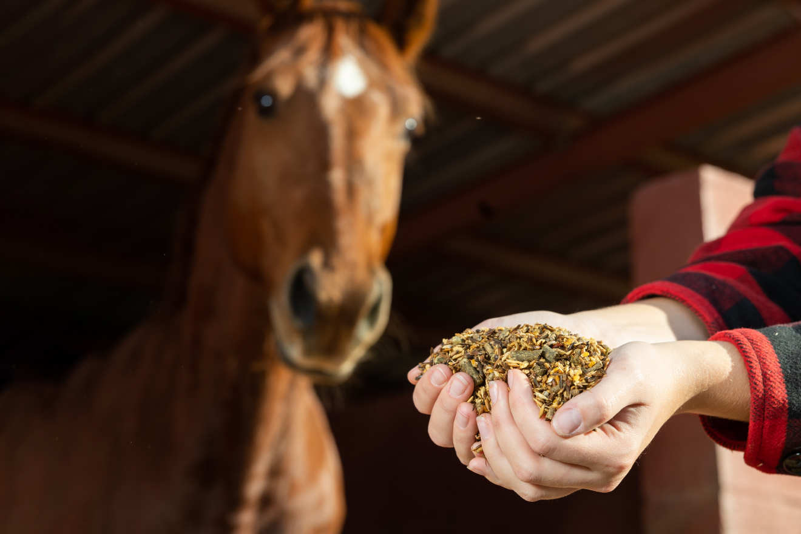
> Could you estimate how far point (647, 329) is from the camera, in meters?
~0.885 m
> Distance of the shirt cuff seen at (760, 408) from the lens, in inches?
~30.9 in
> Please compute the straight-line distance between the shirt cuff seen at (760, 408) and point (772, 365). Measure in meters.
~0.031 m
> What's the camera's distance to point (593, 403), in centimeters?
~69.7 cm
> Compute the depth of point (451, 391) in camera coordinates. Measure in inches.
~30.5 in
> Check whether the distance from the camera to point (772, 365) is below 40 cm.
No
